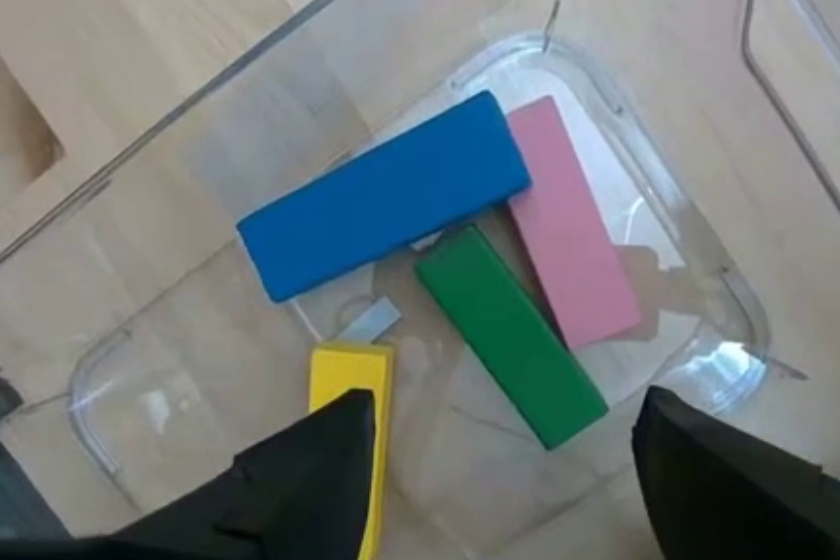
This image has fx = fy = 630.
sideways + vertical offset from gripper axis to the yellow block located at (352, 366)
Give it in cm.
left: 4.3 cm, then down: 3.5 cm
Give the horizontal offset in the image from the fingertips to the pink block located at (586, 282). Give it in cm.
right: 3.1 cm
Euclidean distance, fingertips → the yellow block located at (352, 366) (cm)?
10.4 cm
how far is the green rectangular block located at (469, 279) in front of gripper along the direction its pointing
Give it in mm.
93 mm
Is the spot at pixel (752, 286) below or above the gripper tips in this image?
above
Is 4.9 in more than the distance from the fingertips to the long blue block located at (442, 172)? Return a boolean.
true
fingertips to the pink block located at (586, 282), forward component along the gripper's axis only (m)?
0.091 m
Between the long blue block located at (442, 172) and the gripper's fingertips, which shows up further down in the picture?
the gripper's fingertips
